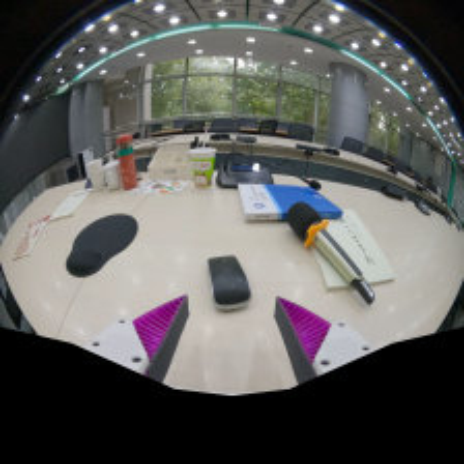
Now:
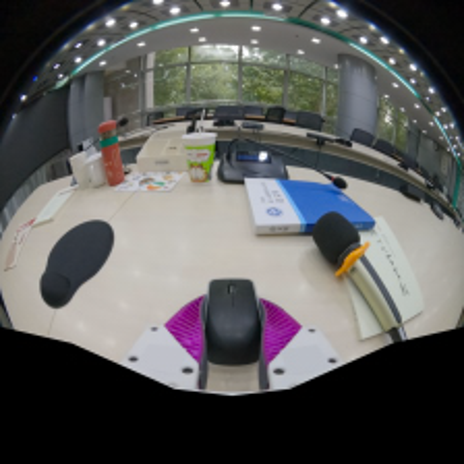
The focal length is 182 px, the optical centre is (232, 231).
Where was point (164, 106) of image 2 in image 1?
[161, 118]
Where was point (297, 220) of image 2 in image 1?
[276, 210]
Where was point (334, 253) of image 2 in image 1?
[302, 230]
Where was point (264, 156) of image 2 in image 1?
[255, 166]
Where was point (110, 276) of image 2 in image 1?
[138, 249]
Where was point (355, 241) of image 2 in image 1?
[316, 219]
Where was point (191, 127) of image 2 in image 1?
[194, 142]
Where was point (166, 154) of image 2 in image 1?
[173, 164]
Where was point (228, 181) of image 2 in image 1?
[225, 186]
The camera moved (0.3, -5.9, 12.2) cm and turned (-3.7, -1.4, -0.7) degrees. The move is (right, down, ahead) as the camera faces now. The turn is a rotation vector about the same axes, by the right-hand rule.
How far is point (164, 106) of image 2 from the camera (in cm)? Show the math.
In image 1: (161, 118)
Lens distortion: too large to triangulate
Depth by eye ≈ 400.7 cm
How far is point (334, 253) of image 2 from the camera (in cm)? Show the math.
In image 1: (302, 230)
Lens distortion: too large to triangulate
Depth by eye ≈ 23.5 cm
